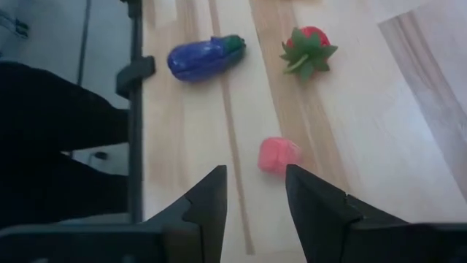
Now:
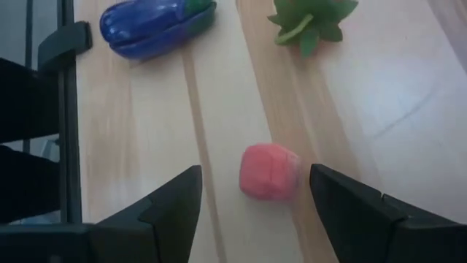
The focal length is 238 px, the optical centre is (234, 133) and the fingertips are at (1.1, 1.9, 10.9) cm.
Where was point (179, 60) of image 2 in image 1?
[219, 82]
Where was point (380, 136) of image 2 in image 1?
[356, 136]
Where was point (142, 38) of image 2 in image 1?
[194, 68]
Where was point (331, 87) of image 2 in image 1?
[323, 101]
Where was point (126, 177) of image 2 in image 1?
[178, 169]
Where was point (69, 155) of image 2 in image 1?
[136, 155]
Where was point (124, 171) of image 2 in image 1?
[176, 164]
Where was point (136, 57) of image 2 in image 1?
[189, 80]
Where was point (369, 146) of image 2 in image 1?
[348, 142]
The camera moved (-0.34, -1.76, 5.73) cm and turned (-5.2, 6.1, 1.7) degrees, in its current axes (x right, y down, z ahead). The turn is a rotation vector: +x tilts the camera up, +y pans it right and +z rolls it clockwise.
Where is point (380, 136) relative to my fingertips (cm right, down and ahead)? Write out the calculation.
In image 1: (356, 136)
Lens distortion: small
With the camera's turn undone = (356, 136) rotated by (5.2, -6.1, -1.7) degrees = (326, 112)
Parallax in x = 326 - 380 = -54 px
Pixels from centre = 326 - 234 = 92 px
Depth = (focal length * move right - pixels from centre * move ahead) / parallax = (238 * (-0.34) - 92 * 5.73) / (-54) = (-80.92 - 527.16) / (-54) = -608.08 / (-54) = 11.3 cm
Right of the camera = (x - centre x) * depth / focal length = (380 - 234) * 11.3 / 238 = 6.9 cm
Down from the camera = (y - centre y) * depth / focal length = (136 - 133) * 11.3 / 238 = 0.1 cm
From the fingertips = (right, down, depth) - fingertips = (6.9, 0.1, 11.3) - (1.1, 1.9, 10.9) = (5.8, -1.8, 0.4) cm
Between the fingers? no
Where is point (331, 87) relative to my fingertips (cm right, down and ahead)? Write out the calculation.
In image 1: (323, 101)
Lens distortion: small
With the camera's turn undone = (323, 101) rotated by (5.2, -6.1, -1.7) degrees = (295, 78)
Parallax in x = 295 - 331 = -36 px
Pixels from centre = 295 - 234 = 61 px
Depth = (focal length * move right - pixels from centre * move ahead) / parallax = (238 * (-0.34) - 61 * 5.73) / (-36) = (-80.92 - 349.53) / (-36) = -430.45 / (-36) = 12.0 cm
Right of the camera = (x - centre x) * depth / focal length = (331 - 234) * 12.0 / 238 = 4.9 cm
Down from the camera = (y - centre y) * depth / focal length = (87 - 133) * 12.0 / 238 = -2.3 cm
From the fingertips = (right, down, depth) - fingertips = (4.9, -2.3, 12.0) - (1.1, 1.9, 10.9) = (3.8, -4.2, 1.1) cm
Between the fingers? no
